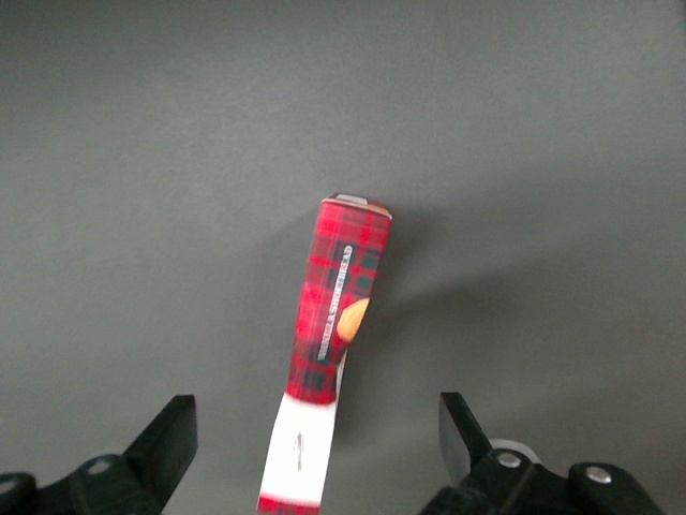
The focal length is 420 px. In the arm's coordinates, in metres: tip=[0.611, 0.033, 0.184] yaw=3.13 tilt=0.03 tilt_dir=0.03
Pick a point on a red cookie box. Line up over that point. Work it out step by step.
Red cookie box: pixel (329, 343)
Where the gripper would land: (327, 333)
Offset right in the image ~ 0.001 m
Offset up in the image ~ -0.007 m
Image right, in the arm's axes = (cos(yaw), sin(yaw)) = (cos(3.13), sin(3.13)) = (-1.000, 0.012)
Image up, in the arm's axes = (-sin(yaw), cos(yaw)) = (-0.012, -1.000)
Move = offset right * image right + offset up * image up = 0.001 * (-1.000, 0.012) + (-0.007) * (-0.012, -1.000) = (-0.001, 0.007) m
New position = tip + move = (0.611, 0.033) + (-0.001, 0.007) = (0.610, 0.040) m
Length of the move = sqrt((-0.001)**2 + 0.007**2) = 0.007 m
Already lined up (within 0.02 m)? 0.007 < 0.02, so yes
